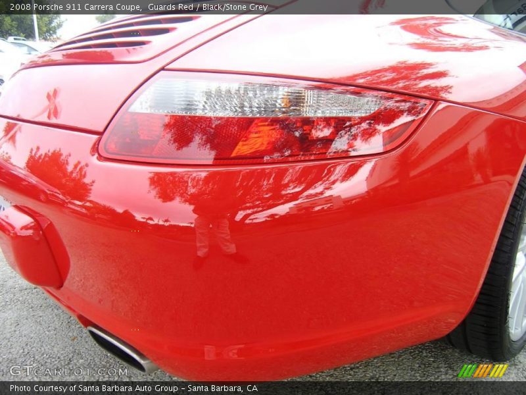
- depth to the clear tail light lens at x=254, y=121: 95 centimetres
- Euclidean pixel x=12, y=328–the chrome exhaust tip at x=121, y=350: 56 centimetres
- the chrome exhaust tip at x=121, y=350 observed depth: 104 centimetres
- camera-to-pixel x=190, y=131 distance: 95 centimetres
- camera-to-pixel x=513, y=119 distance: 104 centimetres
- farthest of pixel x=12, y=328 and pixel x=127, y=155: pixel x=12, y=328
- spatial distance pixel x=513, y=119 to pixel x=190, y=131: 57 centimetres
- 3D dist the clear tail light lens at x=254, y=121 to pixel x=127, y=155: 21 centimetres
